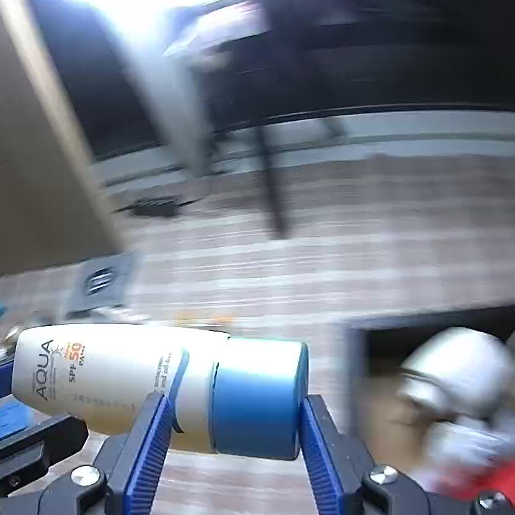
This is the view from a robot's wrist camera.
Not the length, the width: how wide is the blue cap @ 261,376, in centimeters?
2.7 cm.
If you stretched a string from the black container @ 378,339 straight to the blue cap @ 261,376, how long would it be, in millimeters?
151 mm.
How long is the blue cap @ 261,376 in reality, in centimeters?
3.8 cm.
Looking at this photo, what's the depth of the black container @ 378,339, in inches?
9.4 in.
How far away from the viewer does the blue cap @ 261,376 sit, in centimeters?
11.4 cm.
